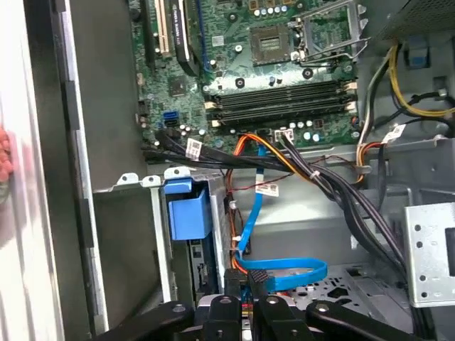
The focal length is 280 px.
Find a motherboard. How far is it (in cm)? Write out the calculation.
Position in the image: (228, 69)
Opposite edges: (136, 76), (355, 76)
Size in pixels = 355 - 136 = 219 px
Actual size: about 24.5 cm
Depth = focal length * actual size / size in pixels = 280 * 24.5 / 219 = 31.3 cm
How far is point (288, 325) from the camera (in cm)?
9.3
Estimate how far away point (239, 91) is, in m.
0.32
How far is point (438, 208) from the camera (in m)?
0.16
